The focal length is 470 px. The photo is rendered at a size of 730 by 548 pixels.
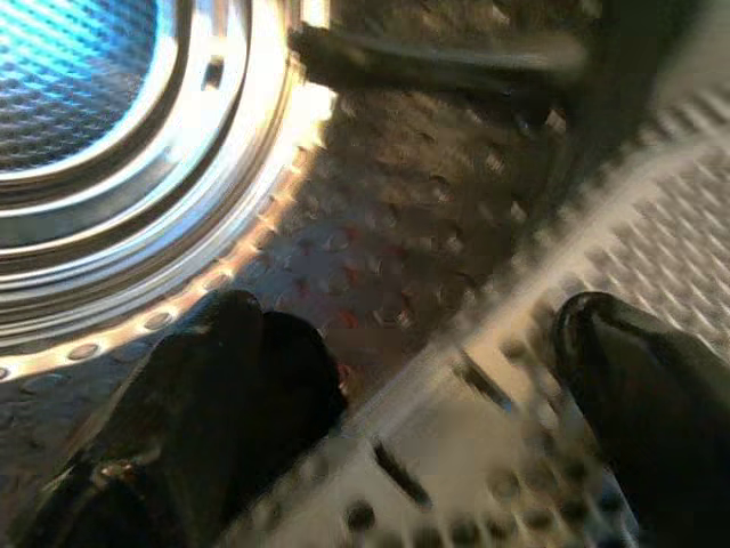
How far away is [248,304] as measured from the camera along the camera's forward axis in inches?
3.63

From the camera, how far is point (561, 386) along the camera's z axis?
0.303ft

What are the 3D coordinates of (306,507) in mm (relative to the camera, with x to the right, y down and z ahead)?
(-11, 41, 80)

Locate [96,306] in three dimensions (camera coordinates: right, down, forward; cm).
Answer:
(-24.9, 3.1, 42.2)

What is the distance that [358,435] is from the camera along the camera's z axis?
8.6 cm

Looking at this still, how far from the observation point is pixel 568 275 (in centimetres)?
11.1

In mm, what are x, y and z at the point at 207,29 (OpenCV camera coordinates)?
(-165, -248, 470)

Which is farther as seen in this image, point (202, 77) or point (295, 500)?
point (202, 77)

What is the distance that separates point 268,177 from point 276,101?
8.2 cm

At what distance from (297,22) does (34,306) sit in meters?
0.36

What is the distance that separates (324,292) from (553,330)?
0.30 metres

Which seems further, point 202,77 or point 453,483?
point 202,77

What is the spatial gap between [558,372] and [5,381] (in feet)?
1.40

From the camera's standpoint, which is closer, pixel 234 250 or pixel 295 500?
pixel 295 500

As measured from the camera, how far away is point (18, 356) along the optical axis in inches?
15.10

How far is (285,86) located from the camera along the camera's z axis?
1.589 feet

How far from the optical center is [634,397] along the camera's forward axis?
76 mm

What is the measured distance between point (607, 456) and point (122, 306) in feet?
1.43

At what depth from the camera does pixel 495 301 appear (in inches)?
4.21

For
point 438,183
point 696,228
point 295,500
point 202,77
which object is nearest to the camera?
point 295,500

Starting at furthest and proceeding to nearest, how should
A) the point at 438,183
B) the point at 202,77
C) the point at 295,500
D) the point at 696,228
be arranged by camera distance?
1. the point at 202,77
2. the point at 438,183
3. the point at 696,228
4. the point at 295,500

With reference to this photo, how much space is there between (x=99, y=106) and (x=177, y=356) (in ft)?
1.59

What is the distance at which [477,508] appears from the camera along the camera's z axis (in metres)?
0.08
